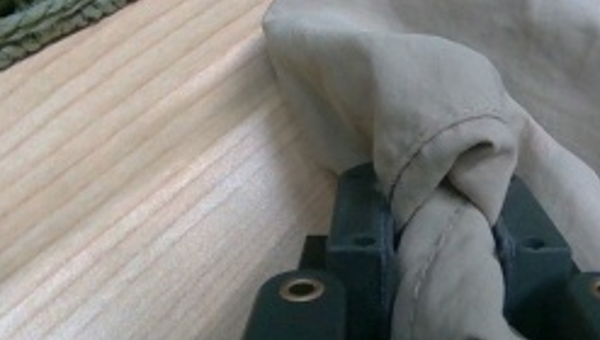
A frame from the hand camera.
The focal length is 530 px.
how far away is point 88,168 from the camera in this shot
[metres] 0.119 metres
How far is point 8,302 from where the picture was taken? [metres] 0.104 metres
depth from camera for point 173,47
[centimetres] 13.7 centimetres
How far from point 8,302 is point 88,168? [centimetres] 3.0 centimetres
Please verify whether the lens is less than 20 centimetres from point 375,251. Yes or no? yes
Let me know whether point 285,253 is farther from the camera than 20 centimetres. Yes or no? no
